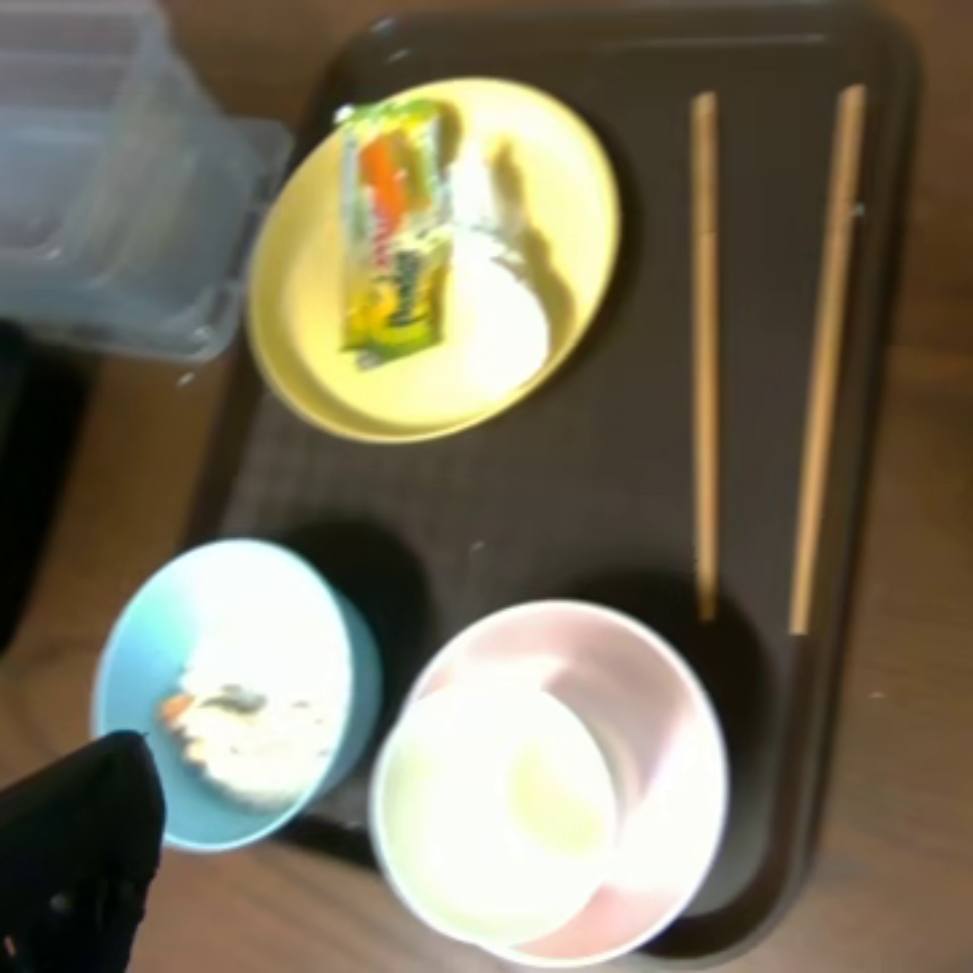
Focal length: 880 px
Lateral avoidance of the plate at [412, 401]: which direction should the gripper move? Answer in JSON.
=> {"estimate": "right"}
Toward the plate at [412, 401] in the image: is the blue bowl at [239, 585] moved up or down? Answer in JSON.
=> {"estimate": "up"}
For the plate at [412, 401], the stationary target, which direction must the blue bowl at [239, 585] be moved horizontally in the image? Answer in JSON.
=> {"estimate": "right"}
